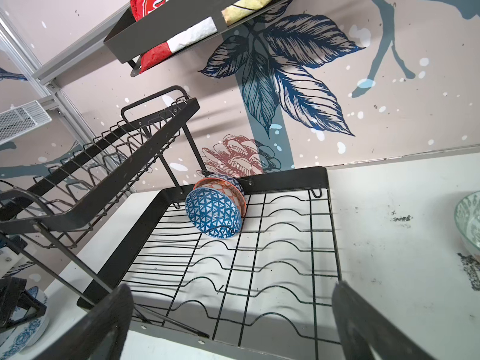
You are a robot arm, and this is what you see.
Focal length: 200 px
Operator: How far to the side of the end effector does the blue geometric bowl @ (213, 214) lie? Round it. Say it as you would aloud.
Robot: Left by three centimetres
Operator: How far must the arm move sideways so the gripper is aligned with the salmon bowl @ (219, 184)? Round it. Say it as you would aloud.
Robot: Left by two centimetres
Operator: What distance separates the salmon bowl @ (219, 184) from the camera? Round it. Say it as you would aloud.
Robot: Thirty-eight centimetres
Operator: How far forward must the end effector still travel before its fingertips draw level with the blue geometric bowl @ (213, 214)? Round it. Say it as you would aloud.
Robot: Twenty-seven centimetres
